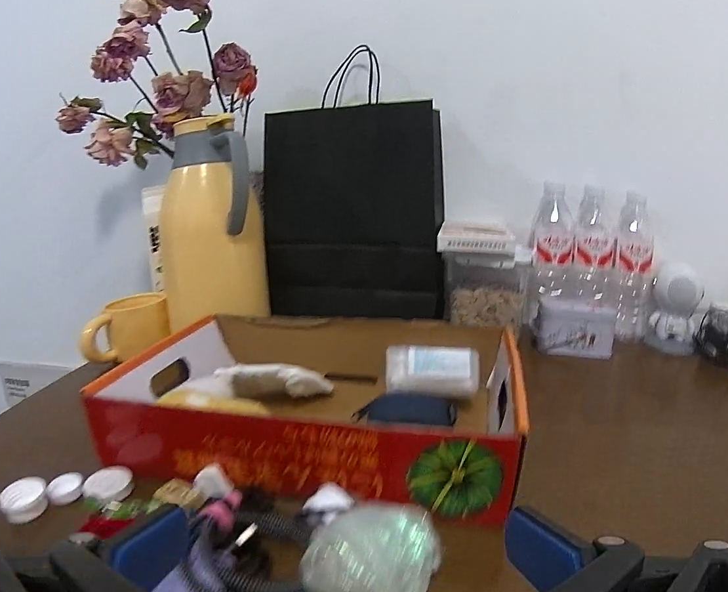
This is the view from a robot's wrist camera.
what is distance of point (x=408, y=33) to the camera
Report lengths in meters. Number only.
0.699
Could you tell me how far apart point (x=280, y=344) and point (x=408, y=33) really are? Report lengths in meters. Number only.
0.531
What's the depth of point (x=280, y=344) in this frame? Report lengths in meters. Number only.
0.538
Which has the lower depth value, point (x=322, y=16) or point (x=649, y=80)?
point (x=649, y=80)
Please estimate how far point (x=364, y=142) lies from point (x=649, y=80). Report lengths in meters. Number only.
0.460
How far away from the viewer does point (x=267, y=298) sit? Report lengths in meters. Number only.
0.664
